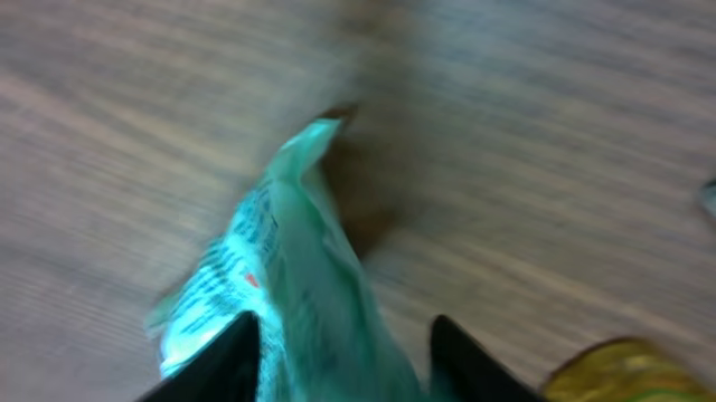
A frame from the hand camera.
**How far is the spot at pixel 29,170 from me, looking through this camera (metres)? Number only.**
0.138

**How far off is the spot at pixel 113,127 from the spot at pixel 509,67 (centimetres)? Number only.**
13.5

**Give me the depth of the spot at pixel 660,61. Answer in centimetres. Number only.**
10.6

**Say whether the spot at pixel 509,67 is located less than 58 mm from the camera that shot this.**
nope

